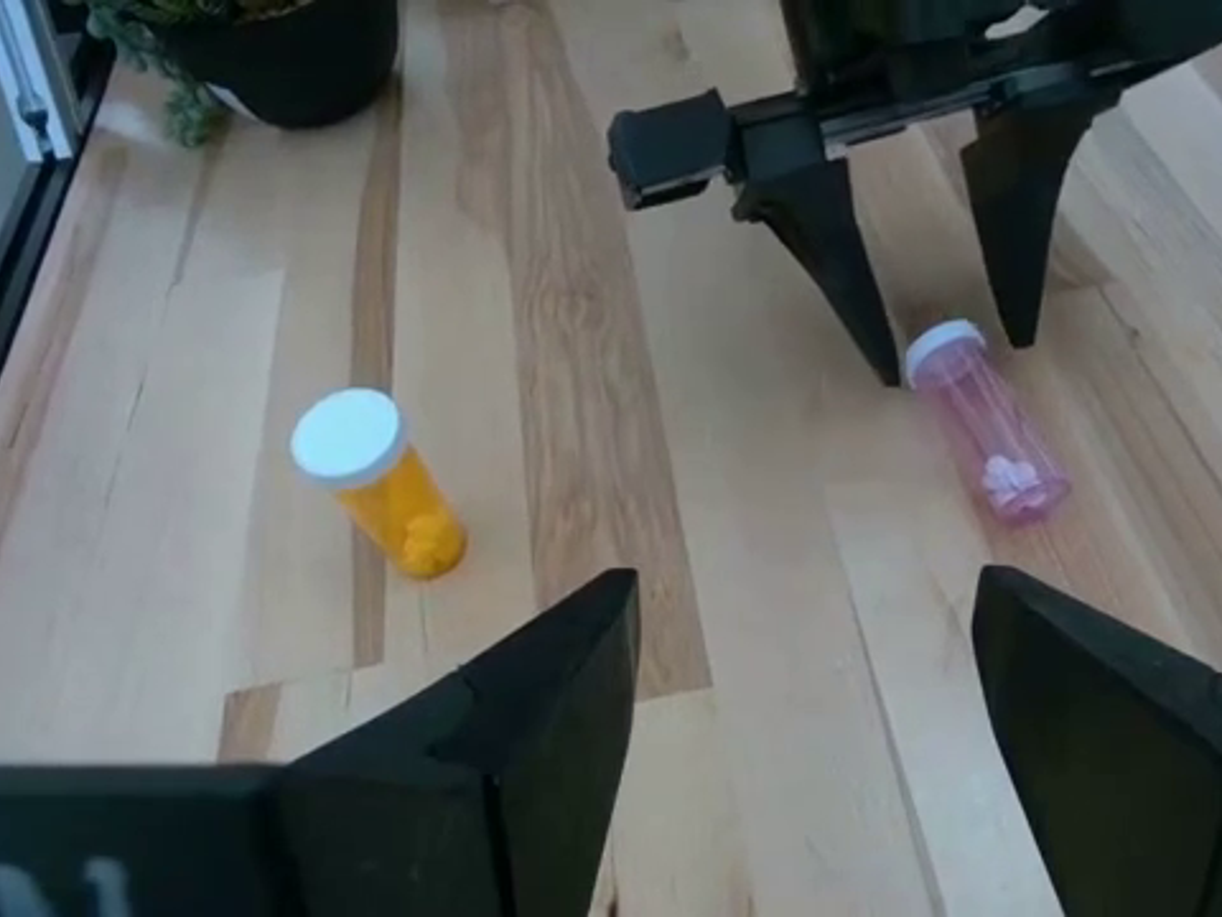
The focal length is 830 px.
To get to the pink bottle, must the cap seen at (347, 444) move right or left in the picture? Right
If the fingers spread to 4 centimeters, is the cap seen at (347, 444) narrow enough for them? Yep
